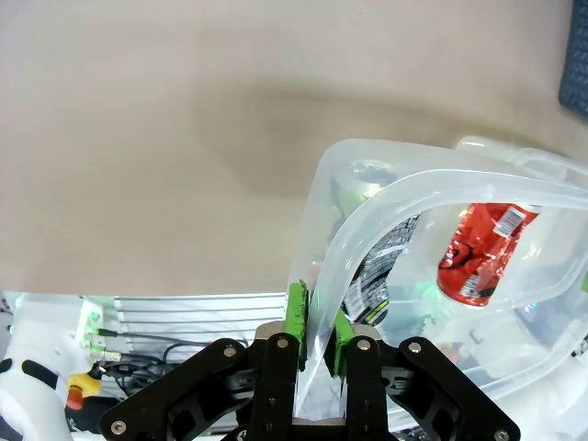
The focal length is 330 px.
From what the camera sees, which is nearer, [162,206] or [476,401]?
[476,401]

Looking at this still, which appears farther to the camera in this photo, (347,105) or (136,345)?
(136,345)

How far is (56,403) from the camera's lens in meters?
0.328

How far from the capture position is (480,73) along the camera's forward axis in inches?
11.77

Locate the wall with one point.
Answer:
(367, 211)

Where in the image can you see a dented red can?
(478, 253)

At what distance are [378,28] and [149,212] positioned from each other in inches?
10.79

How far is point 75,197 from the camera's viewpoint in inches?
10.71

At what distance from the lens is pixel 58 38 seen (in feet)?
0.635

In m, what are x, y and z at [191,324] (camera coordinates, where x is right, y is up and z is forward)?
(-0.191, -0.186, 0.585)

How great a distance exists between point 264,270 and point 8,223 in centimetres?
29.6

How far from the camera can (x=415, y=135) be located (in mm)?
325

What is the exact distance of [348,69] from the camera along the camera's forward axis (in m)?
0.273

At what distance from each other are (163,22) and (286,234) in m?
0.238

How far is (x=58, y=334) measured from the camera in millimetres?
397

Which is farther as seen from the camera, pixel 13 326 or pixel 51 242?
pixel 13 326

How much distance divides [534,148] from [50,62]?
0.569 meters

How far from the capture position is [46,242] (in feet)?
0.934

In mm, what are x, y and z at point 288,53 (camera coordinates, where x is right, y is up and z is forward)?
(-4, 144, 255)
